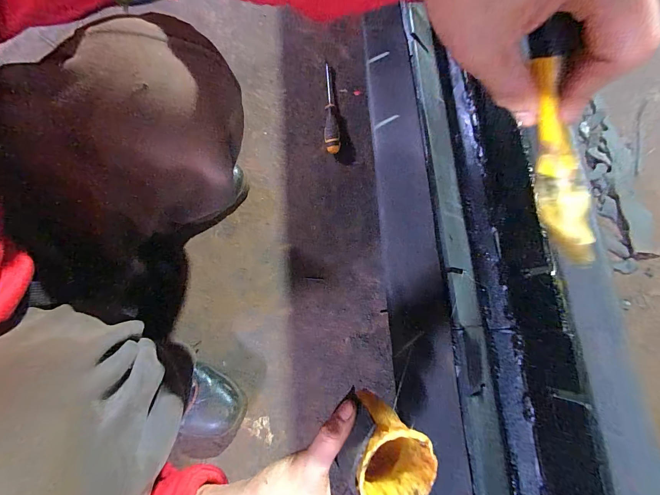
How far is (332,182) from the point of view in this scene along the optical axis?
25.25 inches

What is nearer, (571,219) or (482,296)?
(571,219)

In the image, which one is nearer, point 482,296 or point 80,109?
point 80,109

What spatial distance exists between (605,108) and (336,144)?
61.3cm

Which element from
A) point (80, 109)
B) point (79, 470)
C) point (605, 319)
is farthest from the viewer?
point (605, 319)

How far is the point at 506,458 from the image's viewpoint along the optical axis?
29.4 cm

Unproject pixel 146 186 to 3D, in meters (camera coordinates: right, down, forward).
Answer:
(-0.164, -0.054, 0.271)

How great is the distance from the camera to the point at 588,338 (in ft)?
0.937

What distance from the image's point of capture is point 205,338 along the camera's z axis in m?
0.552

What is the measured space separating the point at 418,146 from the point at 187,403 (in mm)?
518

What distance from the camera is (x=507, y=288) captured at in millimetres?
308

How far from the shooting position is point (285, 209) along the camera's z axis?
630 millimetres

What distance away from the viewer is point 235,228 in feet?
2.019

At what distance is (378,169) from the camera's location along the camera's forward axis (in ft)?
1.285

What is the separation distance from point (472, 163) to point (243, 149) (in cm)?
46.8

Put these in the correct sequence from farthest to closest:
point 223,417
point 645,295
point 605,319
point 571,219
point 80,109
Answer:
point 645,295 > point 223,417 > point 605,319 > point 80,109 > point 571,219

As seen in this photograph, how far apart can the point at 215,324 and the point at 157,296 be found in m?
0.123

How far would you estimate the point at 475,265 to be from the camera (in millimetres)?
335

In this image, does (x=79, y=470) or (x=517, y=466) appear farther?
(x=517, y=466)

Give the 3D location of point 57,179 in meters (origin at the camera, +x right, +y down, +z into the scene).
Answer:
(-0.228, -0.057, 0.254)

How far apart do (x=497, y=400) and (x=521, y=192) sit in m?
0.211

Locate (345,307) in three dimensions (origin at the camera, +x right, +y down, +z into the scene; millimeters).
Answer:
(30, 116, 580)

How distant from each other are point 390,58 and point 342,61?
0.331m
